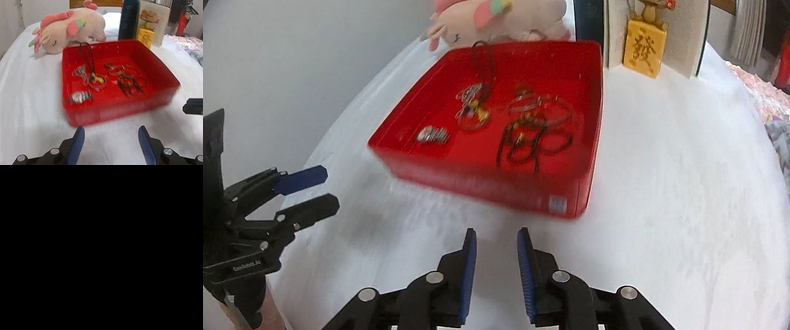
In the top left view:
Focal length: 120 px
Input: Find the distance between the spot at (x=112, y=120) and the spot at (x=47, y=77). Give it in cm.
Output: 24cm.
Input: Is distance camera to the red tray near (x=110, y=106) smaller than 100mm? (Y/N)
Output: N.
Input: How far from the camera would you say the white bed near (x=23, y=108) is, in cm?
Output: 26cm.
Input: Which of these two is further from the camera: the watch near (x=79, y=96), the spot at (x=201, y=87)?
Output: The spot at (x=201, y=87).
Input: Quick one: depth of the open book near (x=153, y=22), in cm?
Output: 42cm.
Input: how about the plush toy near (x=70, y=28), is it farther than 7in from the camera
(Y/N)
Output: Y.
